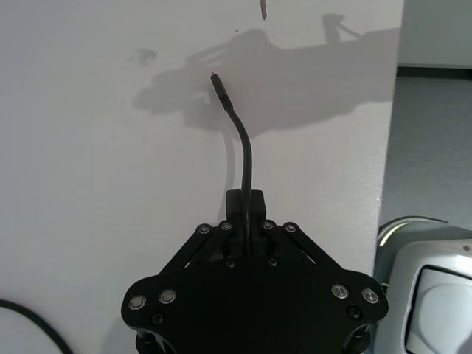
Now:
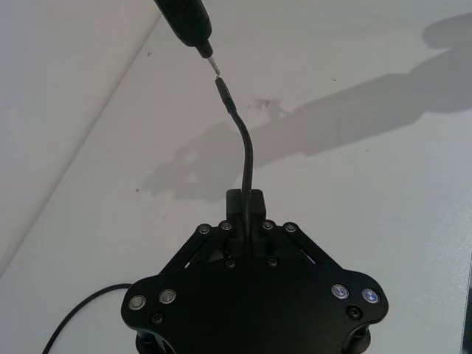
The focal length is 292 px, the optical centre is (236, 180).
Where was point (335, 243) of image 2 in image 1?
hidden
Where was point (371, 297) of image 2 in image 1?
on the gripper
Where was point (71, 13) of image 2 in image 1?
out of view
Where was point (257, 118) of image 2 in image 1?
[141, 75]
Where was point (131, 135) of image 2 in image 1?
out of view
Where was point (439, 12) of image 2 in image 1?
out of view
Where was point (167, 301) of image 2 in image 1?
on the gripper
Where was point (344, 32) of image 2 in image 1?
out of view
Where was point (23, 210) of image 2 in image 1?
out of view
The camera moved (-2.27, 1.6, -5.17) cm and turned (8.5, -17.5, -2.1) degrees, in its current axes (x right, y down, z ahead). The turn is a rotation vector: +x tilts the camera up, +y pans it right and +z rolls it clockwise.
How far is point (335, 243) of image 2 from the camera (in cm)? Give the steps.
Match in image 1: hidden, so can't triangulate
Depth by eye ≈ 23.0 cm
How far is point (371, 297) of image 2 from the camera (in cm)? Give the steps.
Match in image 1: it moves with the camera, so can't triangulate
Depth by eye ≈ 9.9 cm
